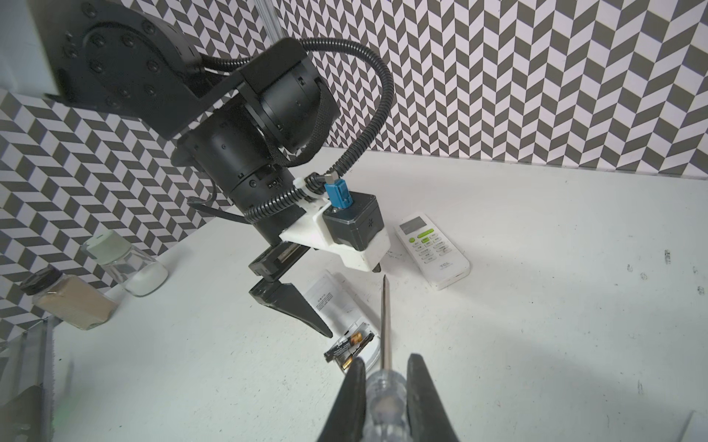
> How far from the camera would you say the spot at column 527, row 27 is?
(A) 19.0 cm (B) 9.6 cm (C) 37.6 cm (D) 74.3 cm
(C) 37.6 cm
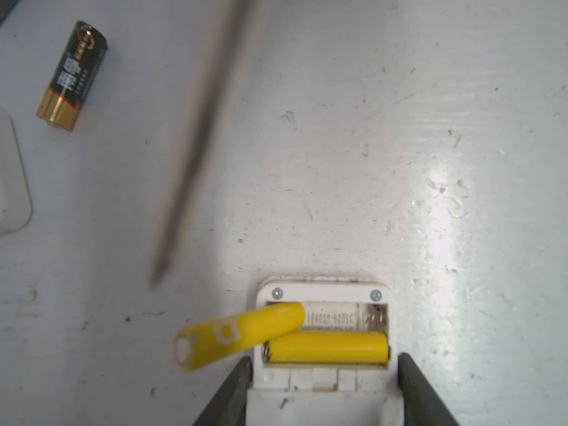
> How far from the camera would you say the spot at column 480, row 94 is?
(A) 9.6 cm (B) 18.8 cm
(A) 9.6 cm
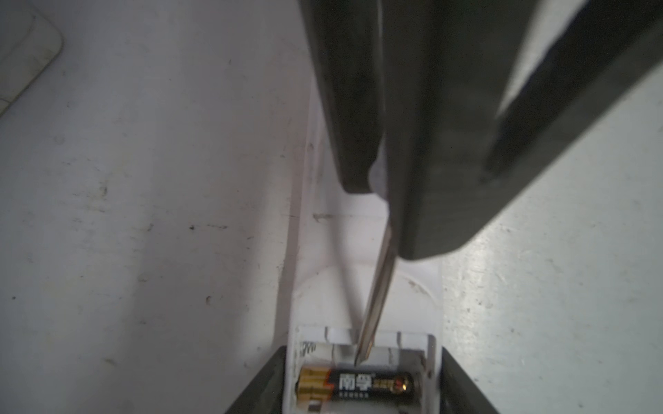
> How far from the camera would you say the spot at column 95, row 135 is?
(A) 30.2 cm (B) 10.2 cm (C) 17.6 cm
(B) 10.2 cm
